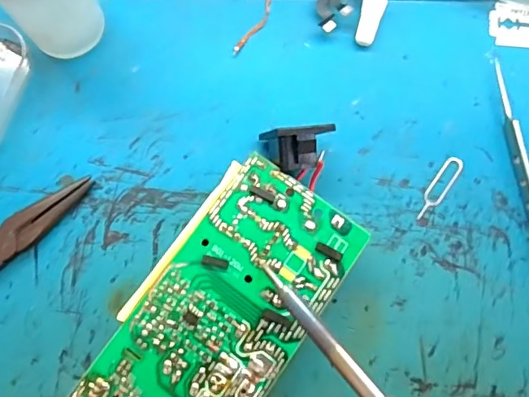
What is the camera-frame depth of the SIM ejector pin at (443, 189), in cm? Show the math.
Edges: (459, 157), (417, 220)
Real span parallel to the image plane: about 3.3 cm
Span in pixels = sqrt((459 - 417)^2 + (220 - 157)^2) = 76 px
Focal length: about 500 px
Distance from the camera = focal length * real span / span in pixels = 500 * 3.3 / 76 = 21.7 cm
